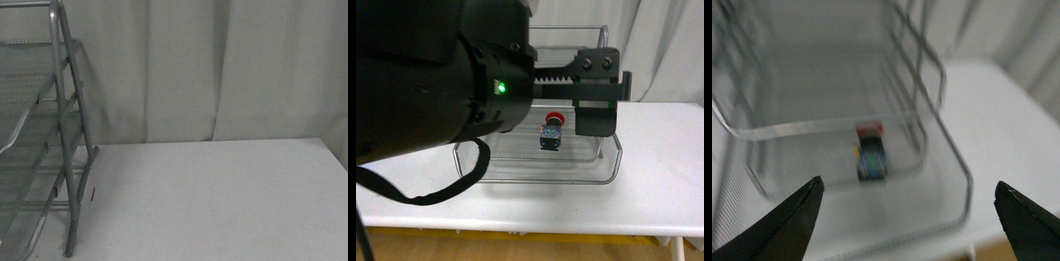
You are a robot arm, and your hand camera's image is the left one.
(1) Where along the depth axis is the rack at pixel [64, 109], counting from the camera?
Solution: Roughly 50 cm from the viewpoint.
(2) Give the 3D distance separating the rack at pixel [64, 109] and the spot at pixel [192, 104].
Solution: It's about 26 cm.
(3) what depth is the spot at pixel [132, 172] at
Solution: Its depth is about 65 cm.
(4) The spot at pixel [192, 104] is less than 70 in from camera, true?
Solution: yes
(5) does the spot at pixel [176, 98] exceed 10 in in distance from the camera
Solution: yes
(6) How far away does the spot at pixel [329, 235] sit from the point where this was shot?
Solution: About 53 cm from the camera.
